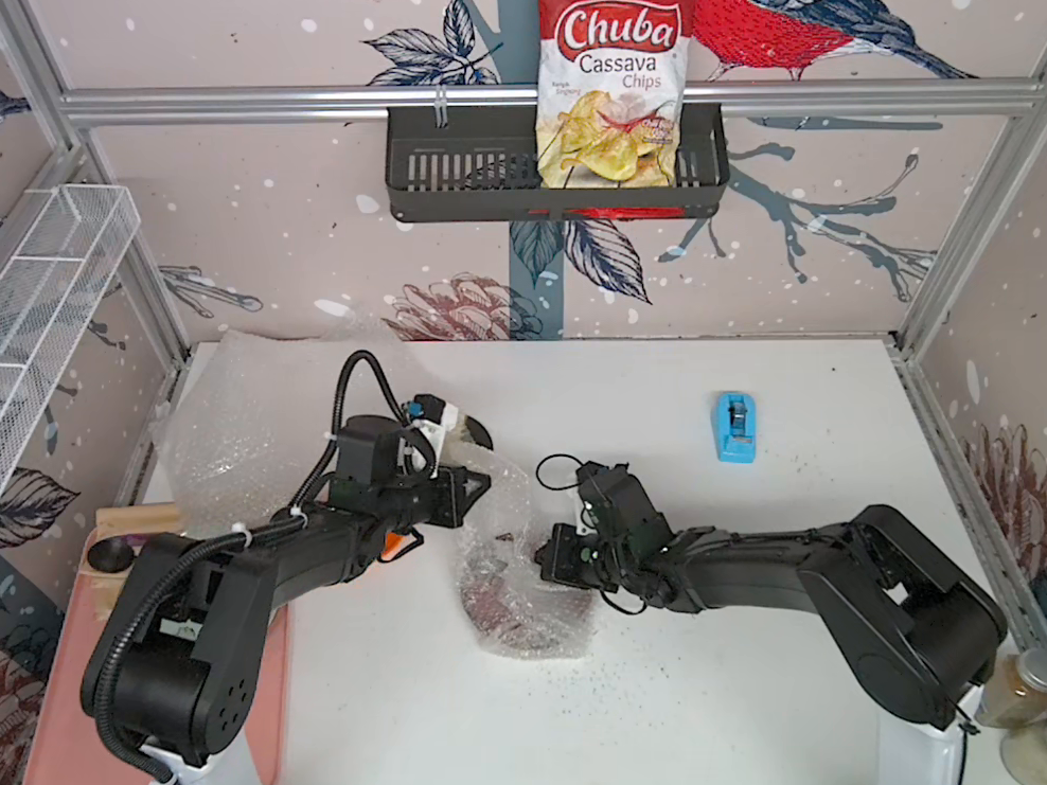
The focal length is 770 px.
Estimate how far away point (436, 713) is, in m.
0.867
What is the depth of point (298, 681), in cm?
89.0
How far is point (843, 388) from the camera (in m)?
1.176
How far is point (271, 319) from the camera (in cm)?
122.9
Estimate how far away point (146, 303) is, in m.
1.172
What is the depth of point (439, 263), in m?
1.161
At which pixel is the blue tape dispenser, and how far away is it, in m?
(738, 421), 1.081 m
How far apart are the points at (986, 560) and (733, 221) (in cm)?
56.5
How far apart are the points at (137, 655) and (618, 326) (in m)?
0.906
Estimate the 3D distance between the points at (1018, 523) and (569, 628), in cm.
64.0
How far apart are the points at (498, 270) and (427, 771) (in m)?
0.699
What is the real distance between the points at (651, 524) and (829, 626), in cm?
26.2
